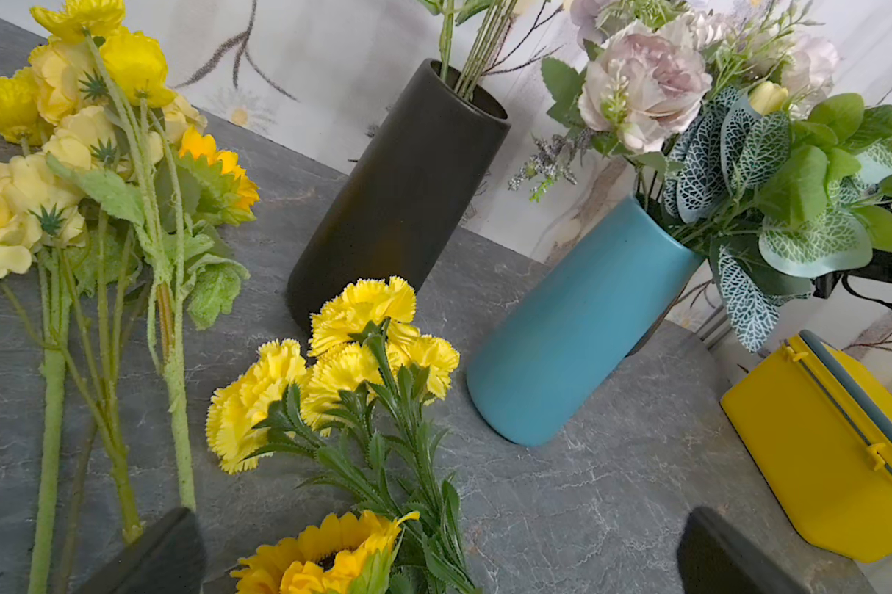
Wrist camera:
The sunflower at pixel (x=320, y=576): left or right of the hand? Left.
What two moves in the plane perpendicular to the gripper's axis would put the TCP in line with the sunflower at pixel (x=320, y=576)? 5.1cm to the left, then 13.0cm down.
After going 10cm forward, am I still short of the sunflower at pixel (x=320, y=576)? No.
